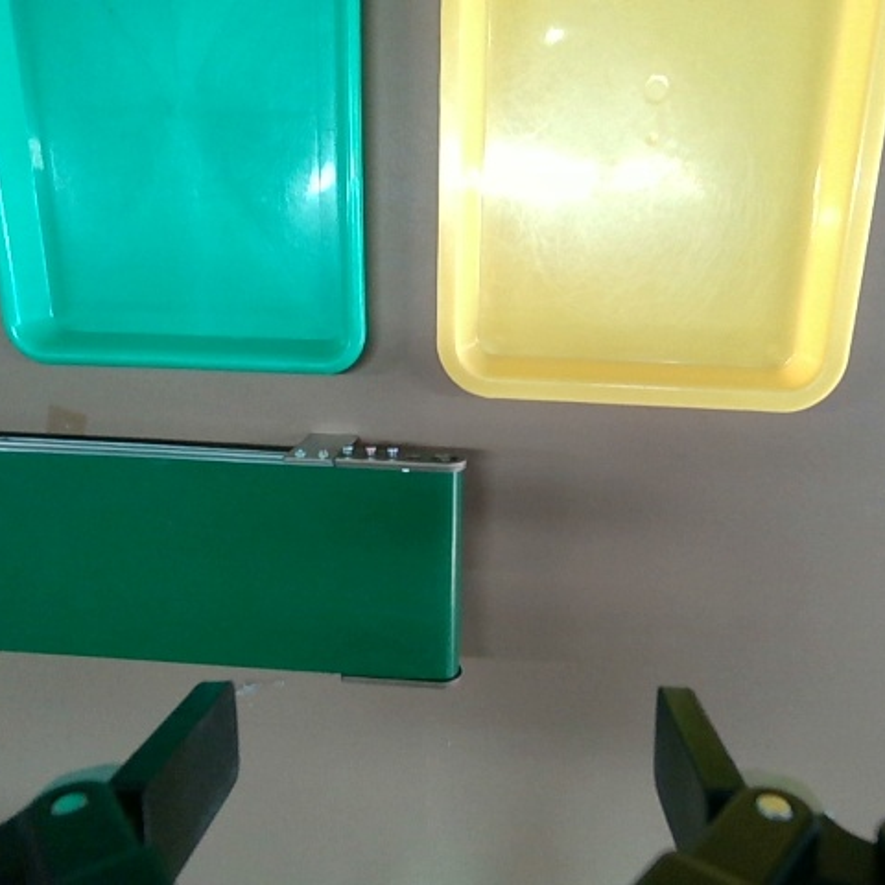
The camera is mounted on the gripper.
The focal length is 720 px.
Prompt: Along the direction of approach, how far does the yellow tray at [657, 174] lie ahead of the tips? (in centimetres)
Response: It's 31.5 centimetres.

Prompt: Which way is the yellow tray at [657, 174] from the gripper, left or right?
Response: That's right.

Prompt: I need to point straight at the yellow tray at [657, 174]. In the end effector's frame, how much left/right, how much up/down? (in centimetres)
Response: The gripper should go 11.4 centimetres to the right and 19.8 centimetres up.

